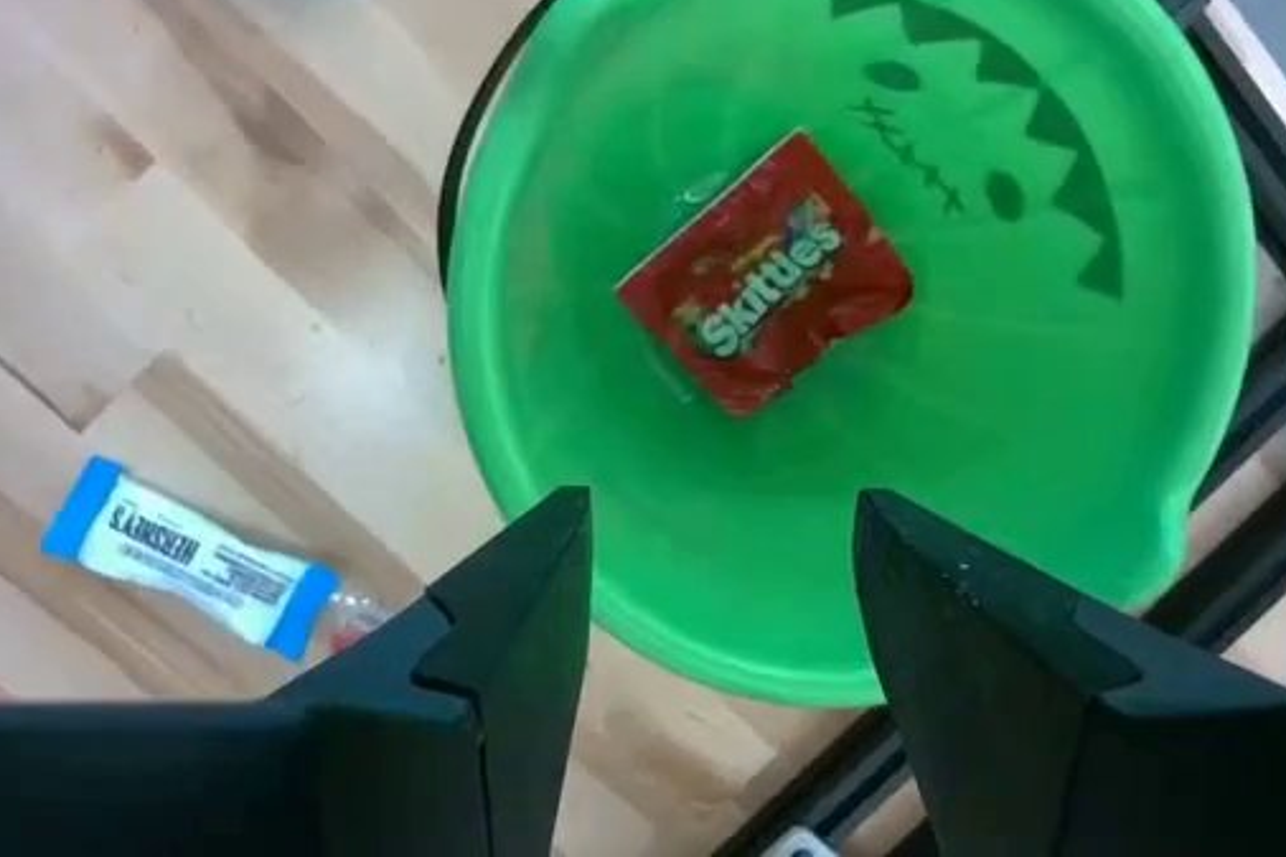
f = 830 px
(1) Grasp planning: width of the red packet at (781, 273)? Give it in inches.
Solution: 3.2 in
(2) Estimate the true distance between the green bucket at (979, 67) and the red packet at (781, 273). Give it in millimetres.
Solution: 98 mm
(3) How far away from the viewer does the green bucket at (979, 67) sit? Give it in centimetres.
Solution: 20.0 cm
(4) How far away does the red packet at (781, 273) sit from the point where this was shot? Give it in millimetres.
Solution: 282 mm
